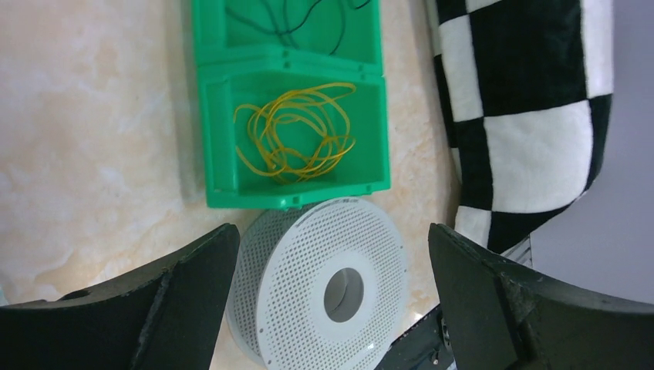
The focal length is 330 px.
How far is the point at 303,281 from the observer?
0.302m

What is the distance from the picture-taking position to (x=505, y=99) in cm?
47.2

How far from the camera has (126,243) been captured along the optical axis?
0.269 meters

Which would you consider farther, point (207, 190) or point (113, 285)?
point (207, 190)

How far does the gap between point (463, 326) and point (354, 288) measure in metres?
0.265

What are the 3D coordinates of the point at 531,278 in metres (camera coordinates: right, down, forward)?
(0.051, 0.024, 0.085)

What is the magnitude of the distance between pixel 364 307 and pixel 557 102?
15.05 inches

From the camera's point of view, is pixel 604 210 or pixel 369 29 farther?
pixel 604 210

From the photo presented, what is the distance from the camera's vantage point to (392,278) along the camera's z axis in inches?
15.08

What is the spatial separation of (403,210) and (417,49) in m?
0.254

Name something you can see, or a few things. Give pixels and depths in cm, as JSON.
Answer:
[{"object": "spool", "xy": [308, 270], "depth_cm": 30.6}]

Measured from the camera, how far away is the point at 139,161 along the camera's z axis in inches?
10.85

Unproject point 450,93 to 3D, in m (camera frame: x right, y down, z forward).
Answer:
(0.184, -0.142, 0.517)

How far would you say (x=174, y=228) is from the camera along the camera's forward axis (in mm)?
293

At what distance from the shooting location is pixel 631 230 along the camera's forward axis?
0.670m

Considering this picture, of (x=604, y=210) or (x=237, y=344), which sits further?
(x=604, y=210)

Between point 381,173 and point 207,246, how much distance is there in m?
0.264

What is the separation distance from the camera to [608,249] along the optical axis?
70.7 centimetres
